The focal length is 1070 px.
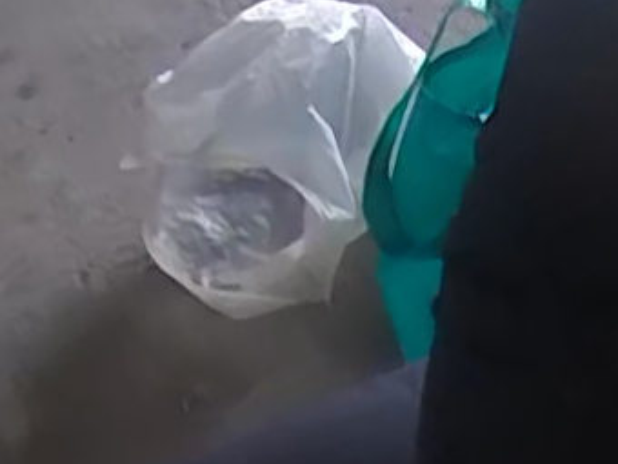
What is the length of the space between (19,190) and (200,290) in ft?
0.89

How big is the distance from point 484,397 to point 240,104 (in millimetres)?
619

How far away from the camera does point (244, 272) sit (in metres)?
0.96

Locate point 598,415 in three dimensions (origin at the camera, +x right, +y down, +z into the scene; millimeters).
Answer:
(92, 58, 333)

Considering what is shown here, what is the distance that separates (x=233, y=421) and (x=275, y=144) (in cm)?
23.5

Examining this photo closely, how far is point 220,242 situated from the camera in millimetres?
1011

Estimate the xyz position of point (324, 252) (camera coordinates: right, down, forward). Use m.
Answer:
(0.014, 0.017, 0.922)

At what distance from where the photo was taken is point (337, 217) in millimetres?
911

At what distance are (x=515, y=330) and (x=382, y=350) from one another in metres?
0.54

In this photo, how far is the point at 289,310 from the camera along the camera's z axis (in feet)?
3.05

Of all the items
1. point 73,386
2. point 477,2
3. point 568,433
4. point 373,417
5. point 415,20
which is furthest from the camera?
point 415,20

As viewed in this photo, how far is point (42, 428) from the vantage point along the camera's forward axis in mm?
892

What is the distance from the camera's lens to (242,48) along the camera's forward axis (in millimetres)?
974

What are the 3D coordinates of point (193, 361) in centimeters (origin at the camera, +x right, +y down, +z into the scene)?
(-9.6, 10.8, 91.2)

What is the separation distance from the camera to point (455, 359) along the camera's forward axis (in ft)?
1.09

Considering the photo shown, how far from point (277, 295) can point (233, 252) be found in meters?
0.09

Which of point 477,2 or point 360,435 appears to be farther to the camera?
point 477,2

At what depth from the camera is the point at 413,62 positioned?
3.336ft

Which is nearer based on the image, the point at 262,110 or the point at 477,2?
the point at 477,2

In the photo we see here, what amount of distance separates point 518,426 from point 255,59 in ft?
2.19

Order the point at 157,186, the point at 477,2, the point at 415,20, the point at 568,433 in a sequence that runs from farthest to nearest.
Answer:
the point at 415,20 > the point at 157,186 > the point at 477,2 > the point at 568,433

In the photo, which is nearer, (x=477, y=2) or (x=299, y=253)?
(x=477, y=2)

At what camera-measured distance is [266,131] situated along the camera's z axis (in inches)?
36.11
